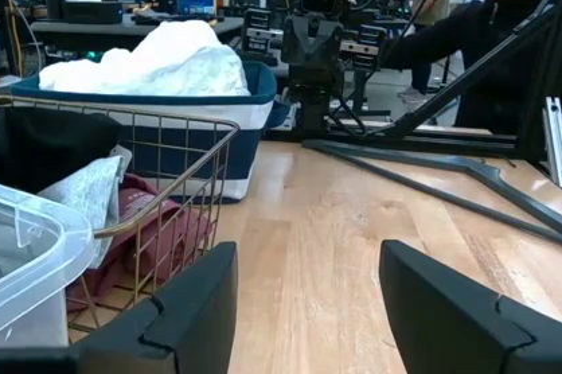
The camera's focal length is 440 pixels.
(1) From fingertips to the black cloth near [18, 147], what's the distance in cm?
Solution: 31.6 cm
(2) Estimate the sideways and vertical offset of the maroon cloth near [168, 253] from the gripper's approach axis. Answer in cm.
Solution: 8.9 cm to the left, 12.1 cm down
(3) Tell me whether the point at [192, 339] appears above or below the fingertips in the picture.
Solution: below
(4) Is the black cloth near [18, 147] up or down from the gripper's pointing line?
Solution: down
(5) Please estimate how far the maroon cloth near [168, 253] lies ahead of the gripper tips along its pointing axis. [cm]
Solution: 21.3 cm
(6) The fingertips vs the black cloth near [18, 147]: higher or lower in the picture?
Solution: lower
